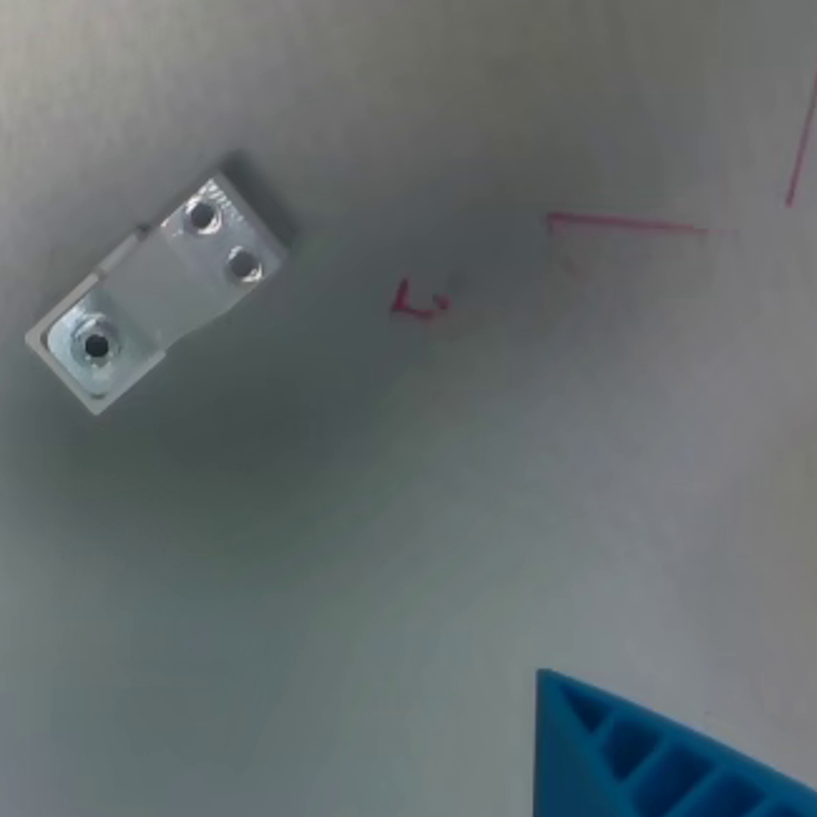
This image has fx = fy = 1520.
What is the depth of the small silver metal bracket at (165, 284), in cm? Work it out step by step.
True span ≈ 5.2 cm
Opposite edges: (57, 373), (256, 211)
Span in the image = √((256 - 57)² + (373 - 211)²) = 257 px
Depth = focal length × true span / span in the image = 1520 × 5.2 / 257 = 30.8 cm
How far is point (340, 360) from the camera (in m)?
0.332
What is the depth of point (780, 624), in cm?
35.8
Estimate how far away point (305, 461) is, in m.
0.341
